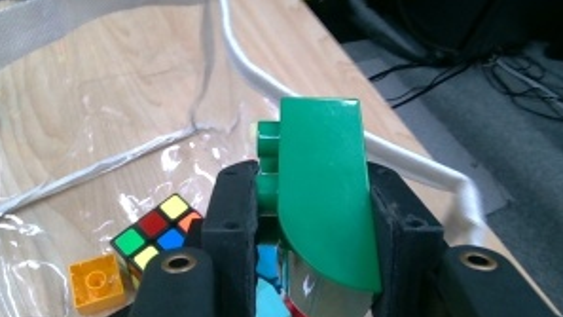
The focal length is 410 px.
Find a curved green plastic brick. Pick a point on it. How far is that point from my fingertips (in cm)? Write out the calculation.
Where the fingertips would meet: pixel (303, 189), depth ≈ 11.2 cm
Curved green plastic brick: pixel (323, 190), depth ≈ 8.3 cm
Ahead = object depth - fingertip depth = 8.3 - 11.2 = -2.9 cm
Right of the fingertips ≈ 0.2 cm
Down from the fingertips ≈ -0.1 cm
Distance = sqrt(ahead^2 + right^2 + down^2) = sqrt((-2.9)^2 + 0.2^2 + (-0.1)^2) = 2.9 cm
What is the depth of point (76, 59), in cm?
43.1
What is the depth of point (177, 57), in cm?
45.7
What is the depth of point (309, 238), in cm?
7.7
